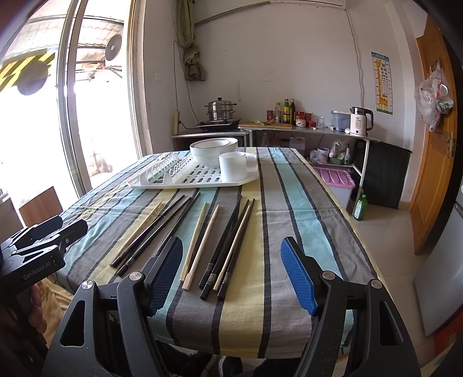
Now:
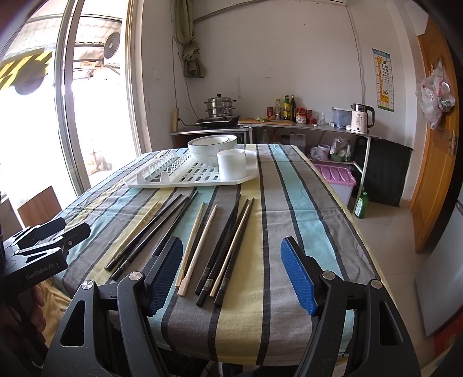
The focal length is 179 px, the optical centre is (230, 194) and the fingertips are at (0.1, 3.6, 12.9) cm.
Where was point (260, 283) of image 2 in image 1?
[261, 277]
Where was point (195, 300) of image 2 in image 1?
[199, 294]
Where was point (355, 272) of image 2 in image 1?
[352, 268]
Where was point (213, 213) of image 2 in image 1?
[216, 213]
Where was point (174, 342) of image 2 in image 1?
[179, 335]
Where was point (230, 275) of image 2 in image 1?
[232, 270]
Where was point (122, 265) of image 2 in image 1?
[127, 262]
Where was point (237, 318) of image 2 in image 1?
[239, 310]
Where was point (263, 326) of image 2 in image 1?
[264, 317]
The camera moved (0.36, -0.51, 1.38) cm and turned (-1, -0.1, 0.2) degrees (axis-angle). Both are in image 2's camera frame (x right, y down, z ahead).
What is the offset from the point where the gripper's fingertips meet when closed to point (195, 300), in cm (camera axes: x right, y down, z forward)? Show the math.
Same point in image 1: (199, 294)
Lens distortion: too large to triangulate
Estimated depth ≈ 17.1 cm
Right of the camera ≈ -3.9 cm
Down from the camera ≈ 11.8 cm
Offset = (right, down, depth) - fingertips = (-3.9, 11.8, 17.1) - (0.1, 3.6, 12.9) = (-4.0, 8.2, 4.2) cm
Would the fingertips close on that exact spot? no
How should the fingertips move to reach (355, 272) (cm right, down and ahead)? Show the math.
Same point in image 1: (352, 268)
Lens distortion: too large to triangulate
Estimated depth ≈ 17.5 cm
Right of the camera ≈ 16.4 cm
Down from the camera ≈ 10.2 cm
Offset = (right, down, depth) - fingertips = (16.4, 10.2, 17.5) - (0.1, 3.6, 12.9) = (16.3, 6.6, 4.6) cm
Would the fingertips close on that exact spot? no
